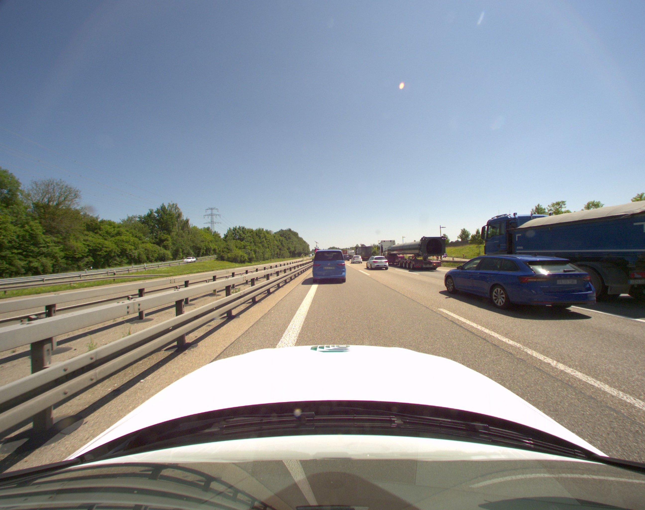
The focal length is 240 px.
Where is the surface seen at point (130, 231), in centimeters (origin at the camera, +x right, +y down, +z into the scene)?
(-4795, -525, 5885)

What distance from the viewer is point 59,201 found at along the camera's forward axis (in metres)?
37.7

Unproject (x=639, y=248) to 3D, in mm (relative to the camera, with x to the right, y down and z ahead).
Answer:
(8039, -129, 6208)

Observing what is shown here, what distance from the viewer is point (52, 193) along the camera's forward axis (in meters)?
36.0

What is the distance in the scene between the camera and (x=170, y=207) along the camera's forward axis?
78641mm

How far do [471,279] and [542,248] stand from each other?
3720 mm

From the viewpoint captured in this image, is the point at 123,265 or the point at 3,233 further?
the point at 123,265

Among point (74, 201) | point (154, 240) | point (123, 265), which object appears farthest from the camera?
point (154, 240)

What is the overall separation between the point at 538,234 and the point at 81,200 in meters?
58.3

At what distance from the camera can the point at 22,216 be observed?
32210 millimetres

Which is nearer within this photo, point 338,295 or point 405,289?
point 338,295

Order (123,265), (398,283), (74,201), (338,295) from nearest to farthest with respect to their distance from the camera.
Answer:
1. (338,295)
2. (398,283)
3. (74,201)
4. (123,265)

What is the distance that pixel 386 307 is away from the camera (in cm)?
703

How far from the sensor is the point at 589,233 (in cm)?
742

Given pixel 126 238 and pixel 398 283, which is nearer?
pixel 398 283

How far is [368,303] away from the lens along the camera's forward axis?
753cm

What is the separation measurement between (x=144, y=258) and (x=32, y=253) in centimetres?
2219

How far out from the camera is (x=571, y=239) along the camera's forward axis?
795 cm

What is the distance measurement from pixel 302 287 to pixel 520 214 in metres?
10.6

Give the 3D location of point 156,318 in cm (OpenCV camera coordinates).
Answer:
(-451, 169, 639)

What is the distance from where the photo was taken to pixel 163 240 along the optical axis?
218 ft

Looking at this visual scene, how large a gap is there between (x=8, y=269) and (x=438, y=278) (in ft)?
157

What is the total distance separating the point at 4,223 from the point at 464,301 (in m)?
48.2
